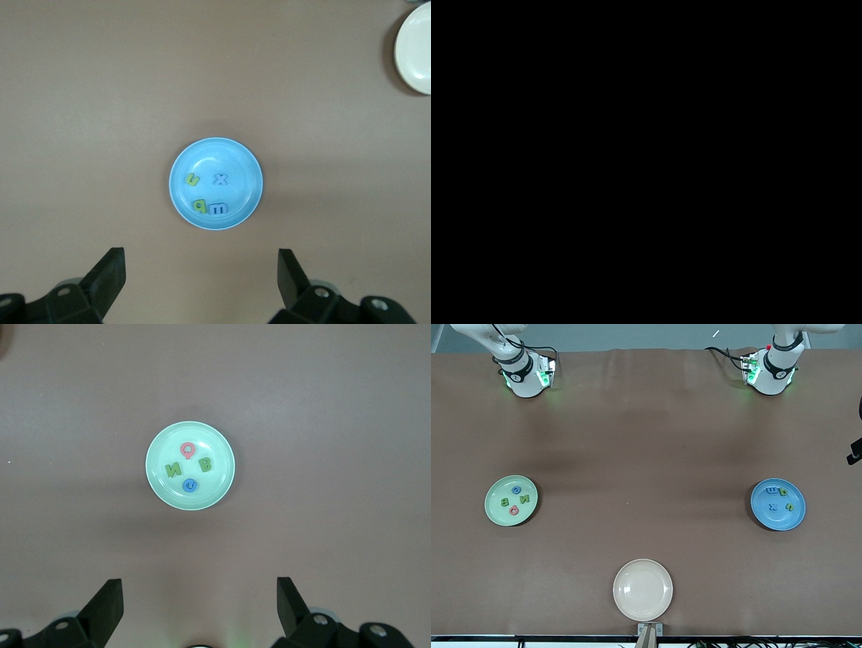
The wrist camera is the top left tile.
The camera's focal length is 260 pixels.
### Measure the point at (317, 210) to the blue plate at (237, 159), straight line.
223 mm

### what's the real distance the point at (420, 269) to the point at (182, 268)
586 mm

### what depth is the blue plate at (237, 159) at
577 mm

